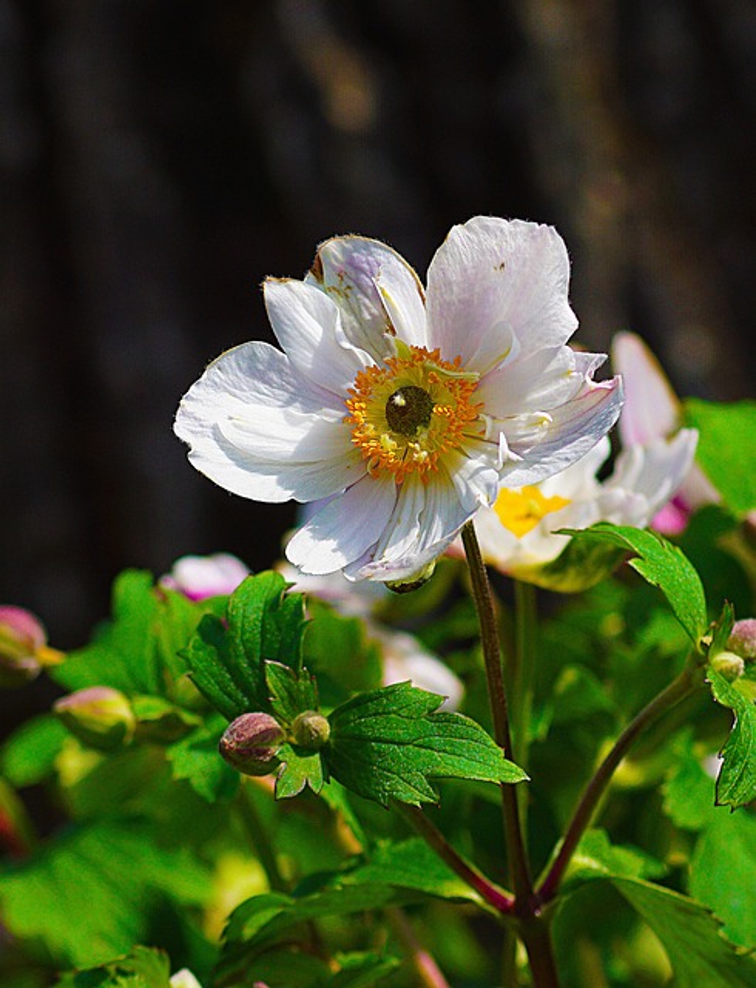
The white petal near (499, 290) lies at a distance from the yellow stamen ring near (412, 412) of about 1.1 in.
The z-distance from the camera to the yellow stamen ring near (412, 412) is 12.0 in.
In the real scene, the cluster of buds near (269, 738) and the spot at pixel (91, 718) are separated by 2.6 in, point to point.
The range from the camera to the white petal near (499, 290) is 11.4 in.
Looking through the camera, the flower stem near (499, 713) is about 11.3 in away.
